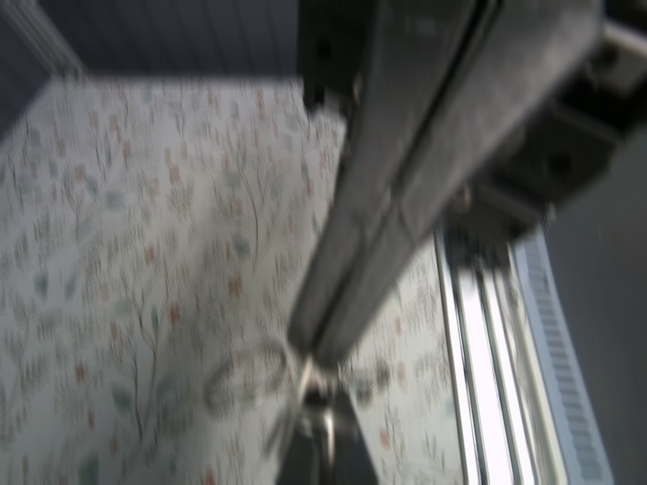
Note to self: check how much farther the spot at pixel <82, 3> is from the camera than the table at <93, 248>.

I'd say 12.9cm.

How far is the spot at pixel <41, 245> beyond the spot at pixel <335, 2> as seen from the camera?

About 31.3cm.

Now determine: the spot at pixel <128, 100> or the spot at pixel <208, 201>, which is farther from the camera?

The spot at pixel <128, 100> is further.

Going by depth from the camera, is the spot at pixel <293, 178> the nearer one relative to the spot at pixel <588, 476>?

no

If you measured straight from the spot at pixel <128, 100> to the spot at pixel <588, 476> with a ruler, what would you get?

I'd say 78.8cm.

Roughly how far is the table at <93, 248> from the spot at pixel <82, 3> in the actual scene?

My estimate is 45.1cm.

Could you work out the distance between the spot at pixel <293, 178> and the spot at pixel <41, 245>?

Approximately 35.4cm.

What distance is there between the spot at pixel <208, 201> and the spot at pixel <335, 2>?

Roughly 37.6cm in a straight line.

